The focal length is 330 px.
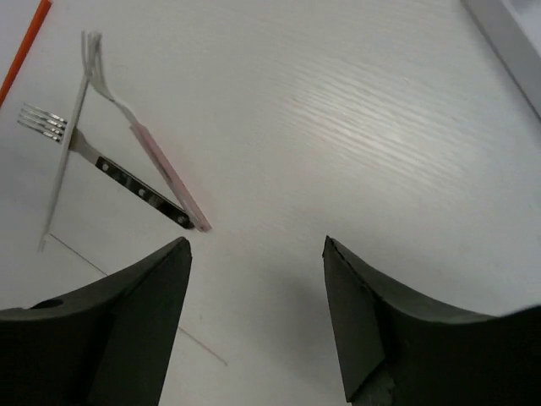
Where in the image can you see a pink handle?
[161,165]

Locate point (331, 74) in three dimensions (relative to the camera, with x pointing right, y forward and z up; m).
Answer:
(0.047, 0.254, 0.102)

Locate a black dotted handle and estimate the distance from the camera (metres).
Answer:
(139,193), 0.311 metres

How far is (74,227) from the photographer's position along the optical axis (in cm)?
34.2

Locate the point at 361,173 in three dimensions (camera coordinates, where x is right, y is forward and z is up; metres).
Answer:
(0.069, 0.251, 0.026)

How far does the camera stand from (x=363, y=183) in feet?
0.82

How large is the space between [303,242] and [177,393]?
19.3 cm

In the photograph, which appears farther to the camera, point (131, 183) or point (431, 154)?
point (131, 183)

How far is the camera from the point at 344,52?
250 mm

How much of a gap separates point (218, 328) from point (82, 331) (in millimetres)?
247

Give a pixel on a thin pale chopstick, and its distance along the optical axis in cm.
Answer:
[65,150], 34.1 cm

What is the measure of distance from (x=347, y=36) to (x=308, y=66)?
3.5 centimetres

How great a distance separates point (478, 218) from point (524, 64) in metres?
0.10

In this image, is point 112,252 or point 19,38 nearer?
point 112,252

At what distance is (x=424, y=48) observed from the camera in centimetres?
23.3

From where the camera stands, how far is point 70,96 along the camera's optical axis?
1.100 feet

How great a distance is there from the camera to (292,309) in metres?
0.27

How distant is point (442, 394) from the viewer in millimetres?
54

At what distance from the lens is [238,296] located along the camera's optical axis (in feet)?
0.94

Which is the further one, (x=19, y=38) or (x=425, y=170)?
(x=19, y=38)
